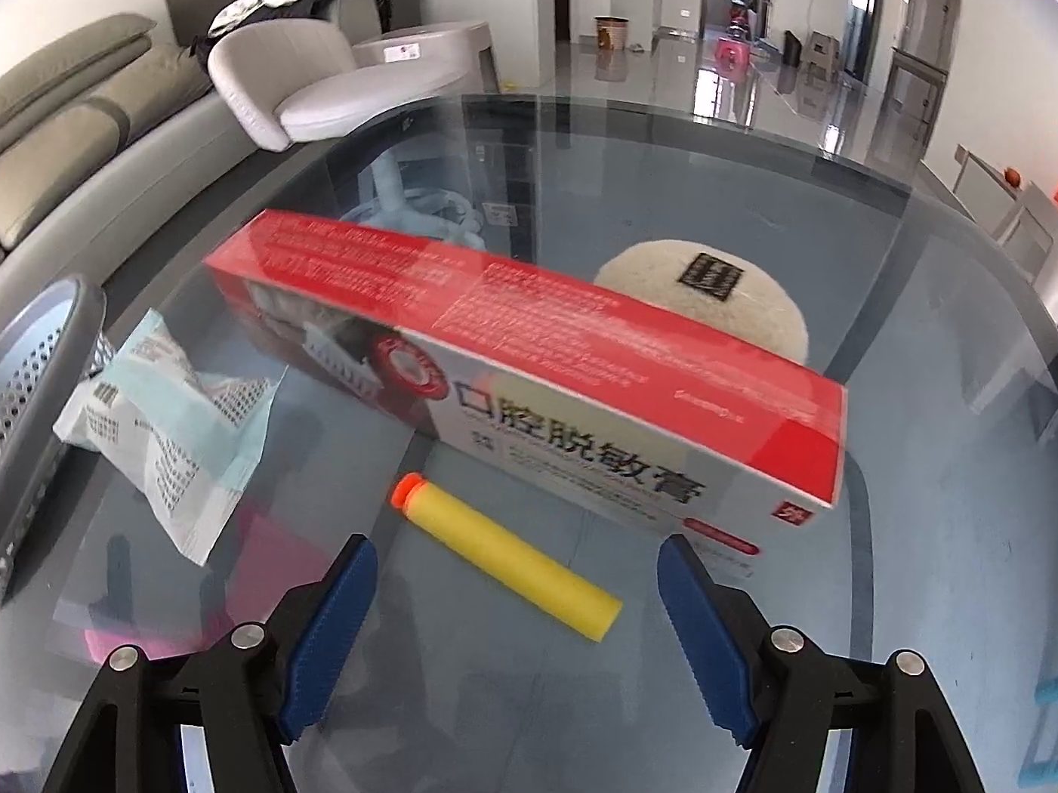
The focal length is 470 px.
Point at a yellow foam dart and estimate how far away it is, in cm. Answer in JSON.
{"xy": [510, 556], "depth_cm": 11.6}
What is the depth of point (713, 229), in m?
0.243
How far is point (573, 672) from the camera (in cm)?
11.0
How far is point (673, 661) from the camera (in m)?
0.109
